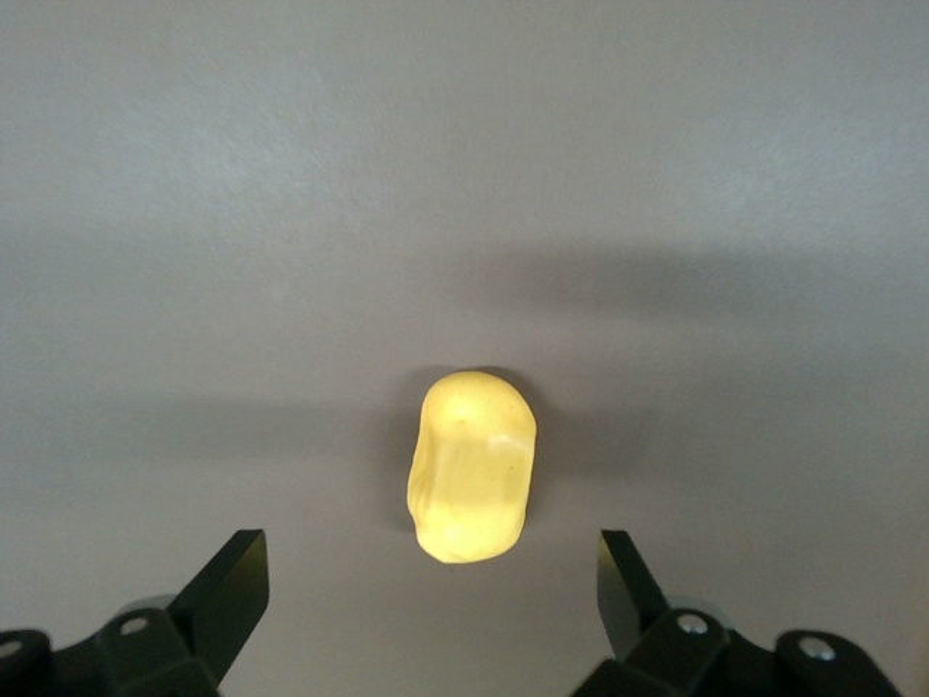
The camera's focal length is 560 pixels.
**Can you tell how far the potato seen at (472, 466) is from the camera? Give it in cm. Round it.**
23 cm

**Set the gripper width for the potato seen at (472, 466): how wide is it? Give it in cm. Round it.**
5 cm

